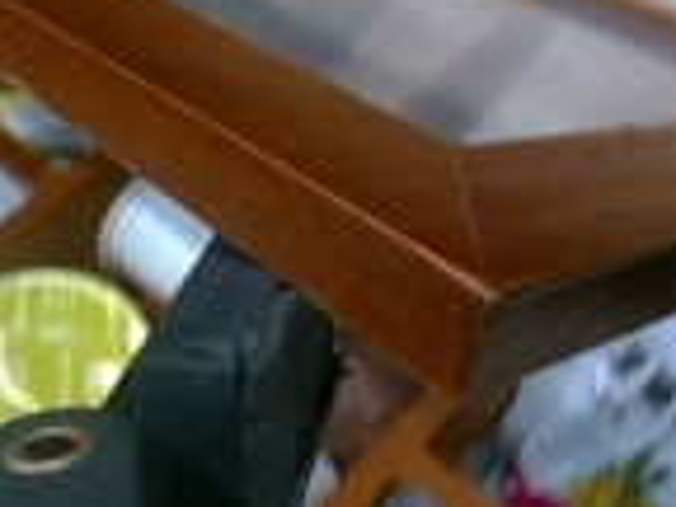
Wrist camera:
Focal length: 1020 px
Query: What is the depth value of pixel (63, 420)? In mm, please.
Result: 71 millimeters
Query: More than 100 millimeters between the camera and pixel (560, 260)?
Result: no
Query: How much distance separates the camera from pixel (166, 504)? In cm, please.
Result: 7.3 centimeters
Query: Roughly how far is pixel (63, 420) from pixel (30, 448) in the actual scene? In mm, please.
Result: 3 millimeters
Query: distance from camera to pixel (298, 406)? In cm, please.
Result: 8.3 centimeters
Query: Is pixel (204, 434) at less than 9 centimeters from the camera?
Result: yes
